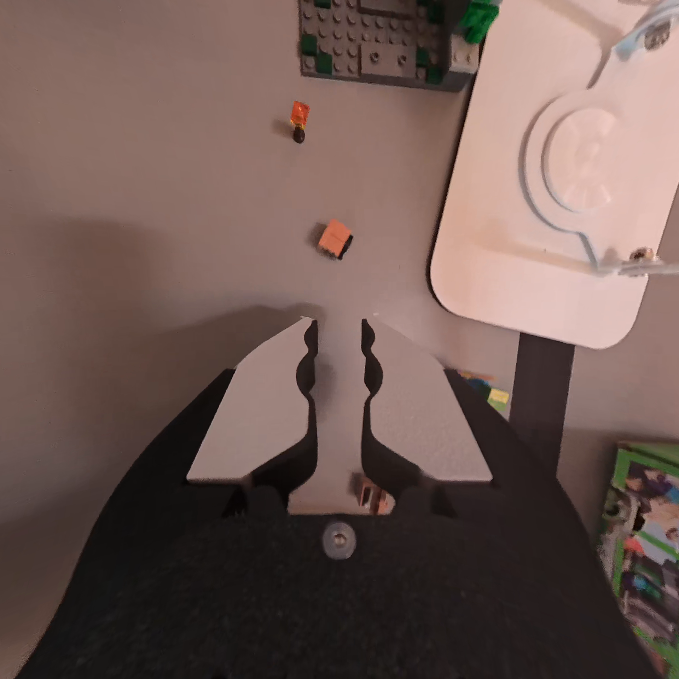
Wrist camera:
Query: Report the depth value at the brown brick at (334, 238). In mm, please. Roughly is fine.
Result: 160 mm
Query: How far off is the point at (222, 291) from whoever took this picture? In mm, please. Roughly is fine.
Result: 168 mm
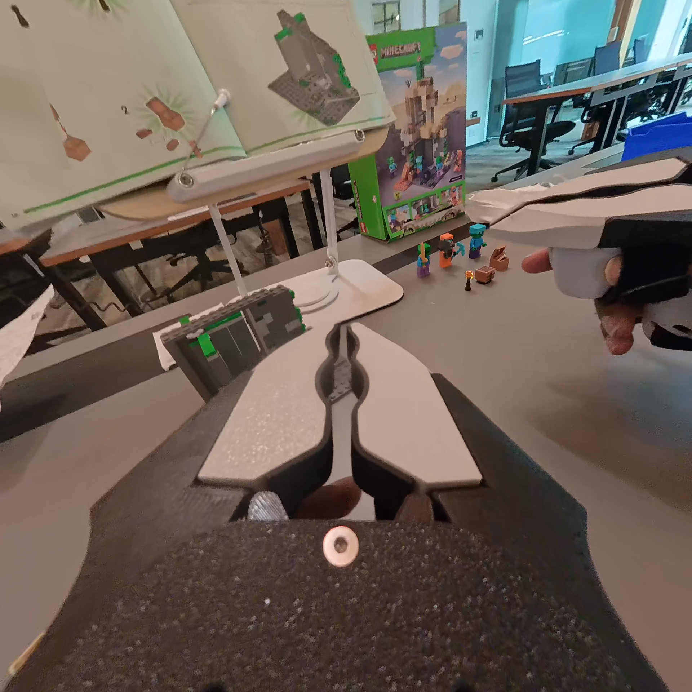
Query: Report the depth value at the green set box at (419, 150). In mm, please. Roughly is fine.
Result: 476 mm
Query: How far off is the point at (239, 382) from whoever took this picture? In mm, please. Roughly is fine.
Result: 90 mm
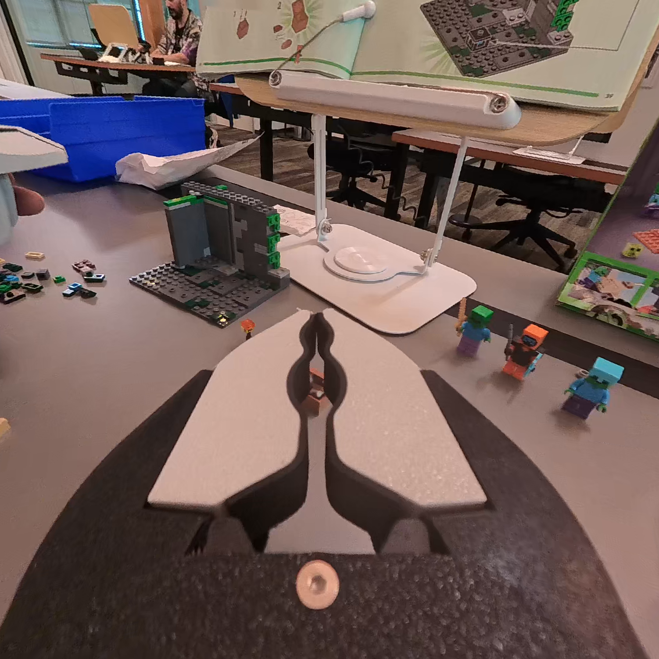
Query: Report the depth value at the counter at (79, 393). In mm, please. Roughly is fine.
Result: 230 mm
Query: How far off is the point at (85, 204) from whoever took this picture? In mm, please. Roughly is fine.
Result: 502 mm
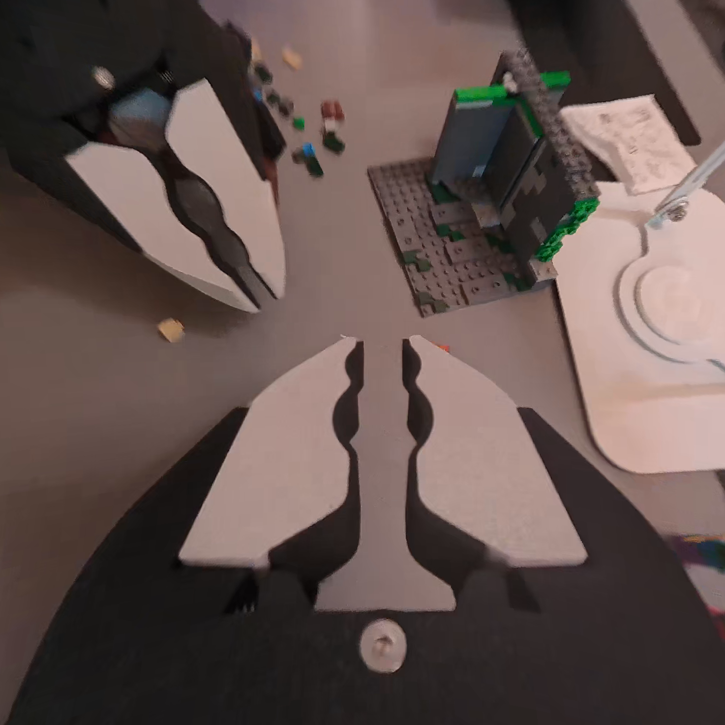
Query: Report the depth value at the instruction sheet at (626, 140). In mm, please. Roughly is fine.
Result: 324 mm
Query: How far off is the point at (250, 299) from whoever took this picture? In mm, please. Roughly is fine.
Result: 206 mm
